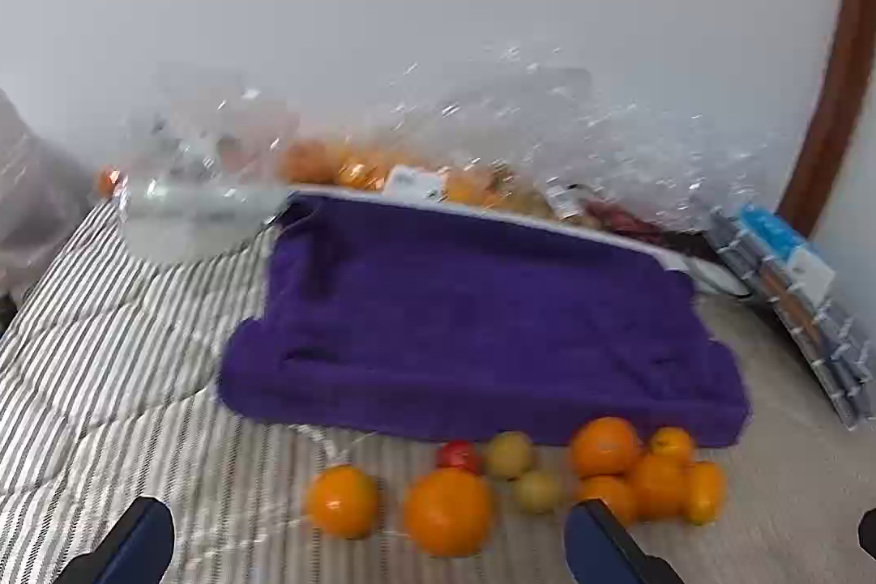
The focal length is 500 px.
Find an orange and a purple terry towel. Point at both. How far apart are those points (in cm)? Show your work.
Orange: pixel (447, 505), depth ≈ 21.1 cm
Purple terry towel: pixel (411, 322), depth ≈ 34.3 cm
Gap across the image ≈ 9.0 cm
Depth gap = 34.3 − 21.1 = 13.2 cm
Total distance = √(gap across the image² + depth gap²) = √(9.0² + 13.2²) = 16.0 cm
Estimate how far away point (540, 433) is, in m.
0.27
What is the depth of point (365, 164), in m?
0.48
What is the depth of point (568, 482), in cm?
26.6
